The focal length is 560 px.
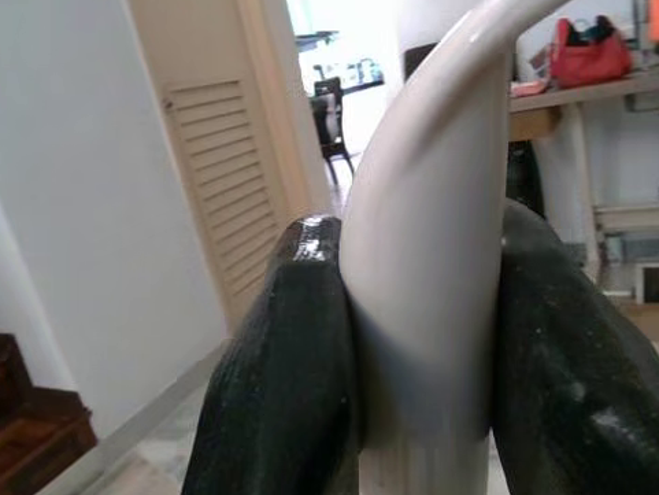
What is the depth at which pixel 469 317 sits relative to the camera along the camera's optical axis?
0.067 metres

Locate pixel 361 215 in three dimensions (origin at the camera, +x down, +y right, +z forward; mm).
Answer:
(-4, 4, 66)

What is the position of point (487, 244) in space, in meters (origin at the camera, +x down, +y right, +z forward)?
(0.000, 0.019, 0.065)

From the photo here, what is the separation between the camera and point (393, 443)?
3.05 inches

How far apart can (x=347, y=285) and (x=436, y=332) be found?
0.49 inches

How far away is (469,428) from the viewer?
76mm

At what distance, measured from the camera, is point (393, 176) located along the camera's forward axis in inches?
2.42

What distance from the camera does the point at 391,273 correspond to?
65 mm

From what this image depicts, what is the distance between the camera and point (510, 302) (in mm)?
68

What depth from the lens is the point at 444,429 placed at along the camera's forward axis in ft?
0.246

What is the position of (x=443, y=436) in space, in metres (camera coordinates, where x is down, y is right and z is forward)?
(0.026, 0.016, 0.076)

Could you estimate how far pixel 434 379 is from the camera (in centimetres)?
7.0

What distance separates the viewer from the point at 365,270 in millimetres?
67
